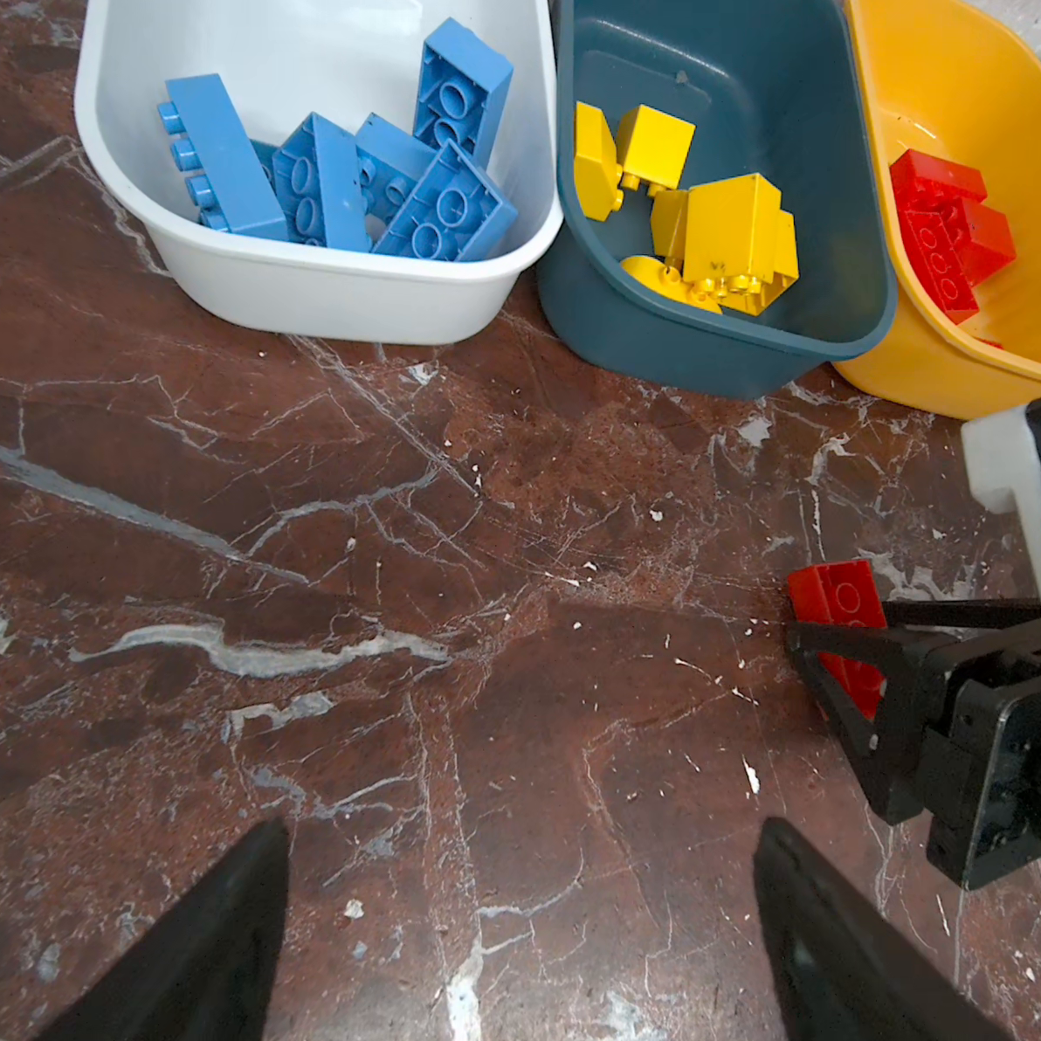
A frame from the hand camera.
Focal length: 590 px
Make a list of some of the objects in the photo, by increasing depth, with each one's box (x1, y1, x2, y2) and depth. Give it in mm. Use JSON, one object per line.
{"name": "blue toy brick", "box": [158, 74, 288, 240], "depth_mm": 206}
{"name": "blue toy brick", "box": [272, 114, 372, 252], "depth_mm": 229}
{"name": "blue toy brick", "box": [413, 18, 513, 167], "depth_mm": 235}
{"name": "blue toy brick", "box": [373, 143, 517, 261], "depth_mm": 236}
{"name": "blue toy brick", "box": [355, 114, 436, 223], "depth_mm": 245}
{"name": "yellow toy brick", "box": [682, 174, 781, 297], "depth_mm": 261}
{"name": "yellow toy brick", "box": [574, 102, 624, 222], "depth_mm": 281}
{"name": "white plastic bin", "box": [75, 0, 562, 345], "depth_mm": 283}
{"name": "yellow toy brick", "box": [622, 255, 722, 314], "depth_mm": 284}
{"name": "yellow toy brick", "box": [721, 210, 800, 315], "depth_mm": 296}
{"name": "yellow toy brick", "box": [651, 190, 689, 270], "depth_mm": 303}
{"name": "yellow toy brick", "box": [616, 105, 695, 196], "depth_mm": 304}
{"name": "dark teal plastic bin", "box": [538, 0, 898, 399], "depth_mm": 357}

